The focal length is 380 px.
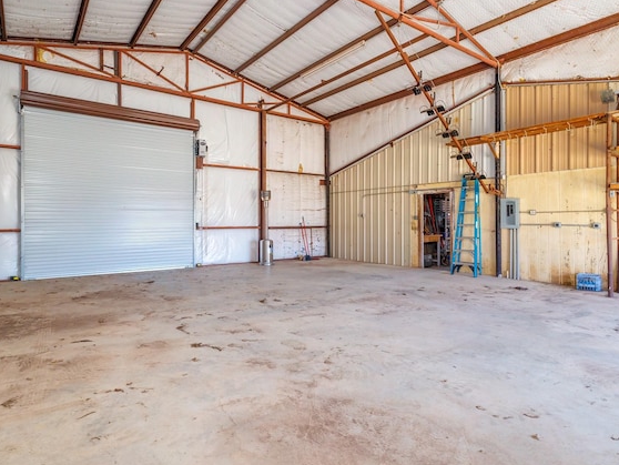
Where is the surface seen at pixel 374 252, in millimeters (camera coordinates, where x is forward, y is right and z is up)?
(10423, 1798, -545)

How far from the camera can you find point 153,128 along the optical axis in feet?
28.8

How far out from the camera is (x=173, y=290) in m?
6.41

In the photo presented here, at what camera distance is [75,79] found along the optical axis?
7.83 m

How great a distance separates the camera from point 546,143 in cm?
692

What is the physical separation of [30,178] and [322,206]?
739 cm

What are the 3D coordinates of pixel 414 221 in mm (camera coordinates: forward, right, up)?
(9340, 2611, 282)

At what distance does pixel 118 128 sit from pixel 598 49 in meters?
9.37

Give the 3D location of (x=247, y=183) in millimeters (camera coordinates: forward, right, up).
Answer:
(10233, -1676, 1337)

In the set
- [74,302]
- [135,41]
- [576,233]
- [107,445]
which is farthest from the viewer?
[135,41]

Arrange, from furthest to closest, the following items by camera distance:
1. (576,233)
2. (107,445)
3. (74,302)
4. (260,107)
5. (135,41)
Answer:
(260,107)
(135,41)
(576,233)
(74,302)
(107,445)

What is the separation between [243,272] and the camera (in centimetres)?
854

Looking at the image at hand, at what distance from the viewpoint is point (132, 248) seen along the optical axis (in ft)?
28.0

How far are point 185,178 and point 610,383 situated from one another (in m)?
8.66

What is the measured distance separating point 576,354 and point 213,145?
861 centimetres

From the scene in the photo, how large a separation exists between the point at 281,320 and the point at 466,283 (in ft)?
13.4

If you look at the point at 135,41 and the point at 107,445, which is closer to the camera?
the point at 107,445

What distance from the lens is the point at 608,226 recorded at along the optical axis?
593 cm

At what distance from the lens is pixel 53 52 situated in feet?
24.9

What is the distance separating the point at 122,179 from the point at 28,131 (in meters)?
1.87

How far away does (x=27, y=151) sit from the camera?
24.1 feet

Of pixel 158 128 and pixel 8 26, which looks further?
pixel 158 128

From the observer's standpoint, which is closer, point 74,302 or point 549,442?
point 549,442
